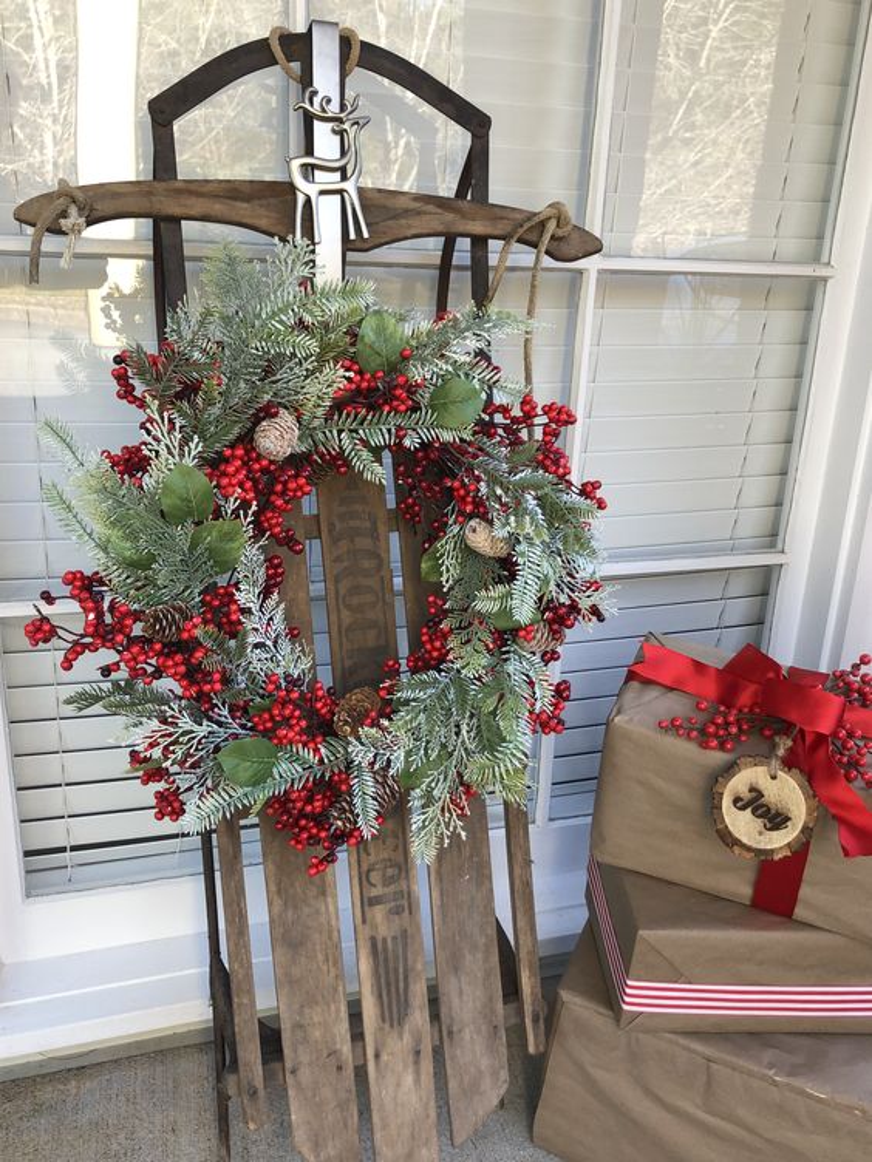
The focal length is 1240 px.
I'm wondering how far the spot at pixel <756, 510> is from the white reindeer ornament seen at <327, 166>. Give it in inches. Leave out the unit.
29.5
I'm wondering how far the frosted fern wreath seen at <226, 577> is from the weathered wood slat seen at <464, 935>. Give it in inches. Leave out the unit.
17.4
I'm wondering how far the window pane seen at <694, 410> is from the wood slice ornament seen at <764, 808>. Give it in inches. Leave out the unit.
21.5
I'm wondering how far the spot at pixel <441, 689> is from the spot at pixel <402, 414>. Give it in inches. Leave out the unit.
9.8
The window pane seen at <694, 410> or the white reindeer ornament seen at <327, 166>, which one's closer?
white reindeer ornament
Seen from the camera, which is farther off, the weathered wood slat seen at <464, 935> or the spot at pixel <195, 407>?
weathered wood slat seen at <464, 935>
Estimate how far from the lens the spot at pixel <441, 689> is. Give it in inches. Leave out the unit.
44.1
